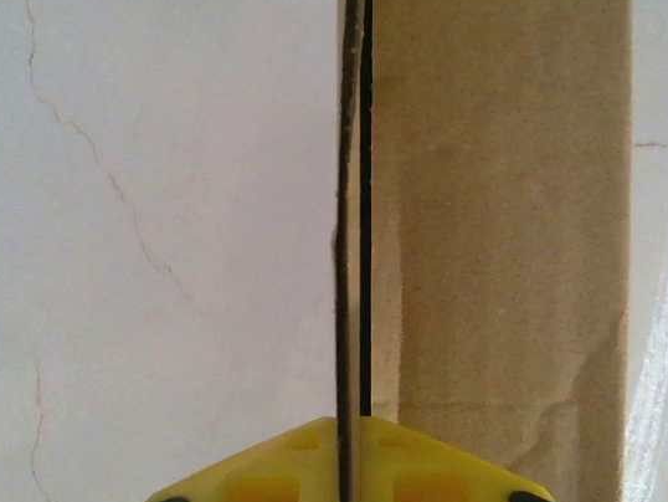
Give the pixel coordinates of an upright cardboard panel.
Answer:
(354,213)

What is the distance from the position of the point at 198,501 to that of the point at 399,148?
0.683 ft

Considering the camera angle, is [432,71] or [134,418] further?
[134,418]

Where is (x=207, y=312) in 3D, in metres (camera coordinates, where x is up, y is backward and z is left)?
(-0.035, -0.278, 0.071)

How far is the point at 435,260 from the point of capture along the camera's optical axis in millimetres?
238

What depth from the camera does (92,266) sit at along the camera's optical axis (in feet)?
0.965

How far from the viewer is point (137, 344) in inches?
11.31

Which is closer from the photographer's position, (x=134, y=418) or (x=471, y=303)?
(x=471, y=303)

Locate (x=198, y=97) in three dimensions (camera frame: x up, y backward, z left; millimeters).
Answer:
(87, -281, 77)

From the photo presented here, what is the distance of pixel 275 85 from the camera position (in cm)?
27.1

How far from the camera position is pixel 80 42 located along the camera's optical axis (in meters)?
0.298

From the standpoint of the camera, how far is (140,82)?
0.289 m

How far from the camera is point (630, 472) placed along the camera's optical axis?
0.753ft

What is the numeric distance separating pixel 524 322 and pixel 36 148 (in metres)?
0.301

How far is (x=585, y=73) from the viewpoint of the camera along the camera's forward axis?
0.233 m

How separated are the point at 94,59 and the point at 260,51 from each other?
0.345ft

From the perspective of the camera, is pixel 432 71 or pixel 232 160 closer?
pixel 432 71

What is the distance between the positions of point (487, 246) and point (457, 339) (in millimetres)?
47
